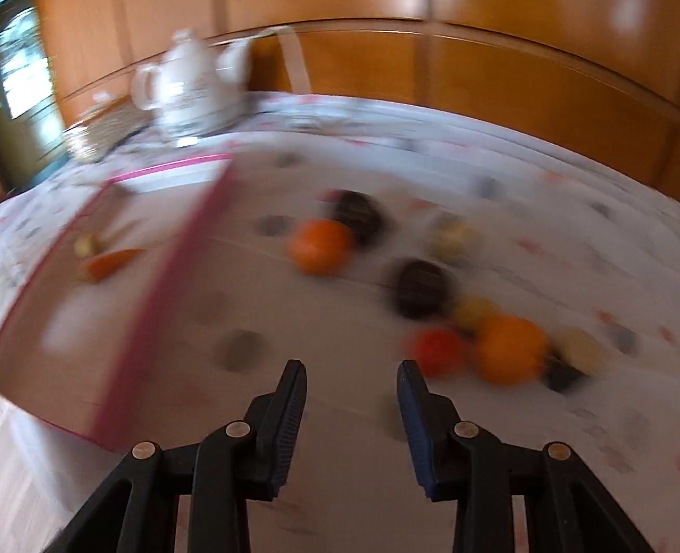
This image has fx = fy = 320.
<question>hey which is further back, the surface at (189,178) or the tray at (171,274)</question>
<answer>The surface at (189,178)</answer>
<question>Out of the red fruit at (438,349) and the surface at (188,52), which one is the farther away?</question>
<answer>The surface at (188,52)</answer>
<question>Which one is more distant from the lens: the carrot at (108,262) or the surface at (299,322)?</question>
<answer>The carrot at (108,262)</answer>
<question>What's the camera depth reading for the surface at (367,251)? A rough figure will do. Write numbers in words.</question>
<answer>Twenty-four centimetres</answer>
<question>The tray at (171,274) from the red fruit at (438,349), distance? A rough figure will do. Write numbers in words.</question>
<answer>Eighteen centimetres</answer>
